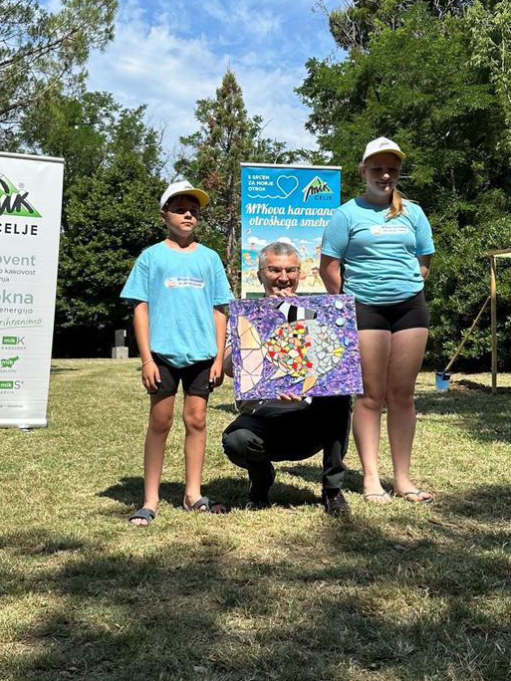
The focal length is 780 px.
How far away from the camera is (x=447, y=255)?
632 inches

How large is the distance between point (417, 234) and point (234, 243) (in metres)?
29.3

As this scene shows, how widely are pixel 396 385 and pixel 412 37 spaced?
1890 centimetres

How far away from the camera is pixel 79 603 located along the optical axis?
9.23 feet

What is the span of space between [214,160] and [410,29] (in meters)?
13.5

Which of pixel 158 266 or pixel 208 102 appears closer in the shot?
pixel 158 266

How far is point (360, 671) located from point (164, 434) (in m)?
2.10

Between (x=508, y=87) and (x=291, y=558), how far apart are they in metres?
11.1

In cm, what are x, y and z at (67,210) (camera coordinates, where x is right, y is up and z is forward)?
(-781, 540, 3186)

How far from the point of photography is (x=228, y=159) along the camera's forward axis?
110 ft

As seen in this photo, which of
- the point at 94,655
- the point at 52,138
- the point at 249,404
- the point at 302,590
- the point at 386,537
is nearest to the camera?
the point at 94,655

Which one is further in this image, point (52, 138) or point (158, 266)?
point (52, 138)

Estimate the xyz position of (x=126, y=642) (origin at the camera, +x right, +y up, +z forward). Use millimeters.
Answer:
(-408, -950, 2462)

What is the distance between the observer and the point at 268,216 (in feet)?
29.0

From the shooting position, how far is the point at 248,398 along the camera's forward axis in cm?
389

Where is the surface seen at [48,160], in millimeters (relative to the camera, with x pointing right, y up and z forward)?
(-2152, 1867, 7953)

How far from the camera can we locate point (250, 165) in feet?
28.6

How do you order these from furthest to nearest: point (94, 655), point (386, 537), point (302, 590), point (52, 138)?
point (52, 138) > point (386, 537) > point (302, 590) > point (94, 655)

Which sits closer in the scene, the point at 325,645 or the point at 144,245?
the point at 325,645

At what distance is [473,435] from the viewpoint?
6.75 meters

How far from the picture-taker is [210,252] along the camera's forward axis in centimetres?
440

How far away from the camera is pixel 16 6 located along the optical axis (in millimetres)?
13898

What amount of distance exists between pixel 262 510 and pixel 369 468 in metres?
0.67
